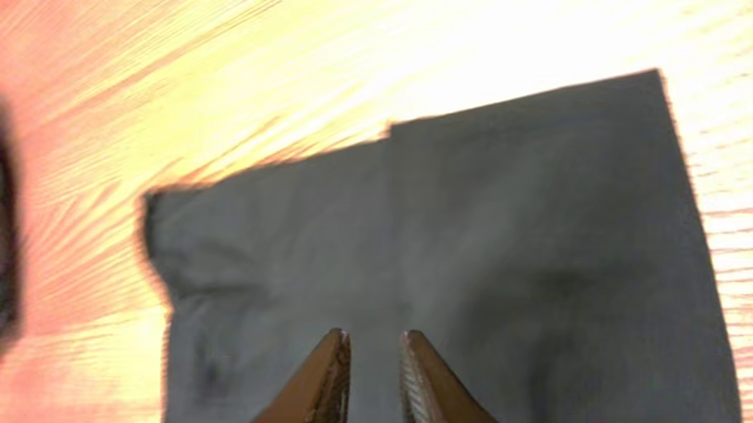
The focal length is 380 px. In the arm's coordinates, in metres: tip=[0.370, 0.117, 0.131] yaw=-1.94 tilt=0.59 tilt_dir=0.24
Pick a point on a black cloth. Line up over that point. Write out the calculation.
Black cloth: pixel (495, 230)
Going straight down, the gripper lands at: (458, 280)
Offset right in the picture ~ 0.021 m
Offset up in the picture ~ 0.029 m
Picture right, in the arm's axes = (cos(yaw), sin(yaw)) = (cos(-1.94), sin(-1.94)) = (-0.361, -0.933)
Picture up, in the arm's axes = (-sin(yaw), cos(yaw)) = (0.933, -0.361)
Move = offset right * picture right + offset up * picture up = 0.021 * (-0.361, -0.933) + 0.029 * (0.933, -0.361) = (0.019, -0.030) m
New position = tip + move = (0.370, 0.117) + (0.019, -0.030) = (0.389, 0.087) m
Length of the move = sqrt(0.019**2 + (-0.030)**2) = 0.036 m
Lined up already (within 0.02 m)? 0.036 >= 0.02, so no
